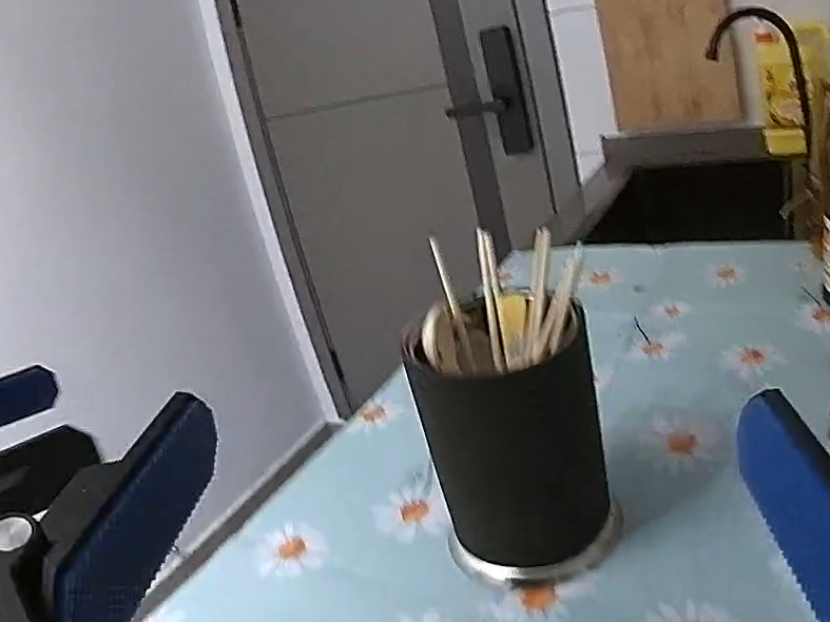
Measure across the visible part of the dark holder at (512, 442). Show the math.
Physical span ~ 10.0 cm
Edges: (435, 467), (600, 435)
Apparent span = sqrt((600 - 435)**2 + (467 - 435)**2) = 168 px
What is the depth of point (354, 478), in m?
0.509
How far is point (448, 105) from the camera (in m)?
1.480
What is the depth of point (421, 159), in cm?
156.4
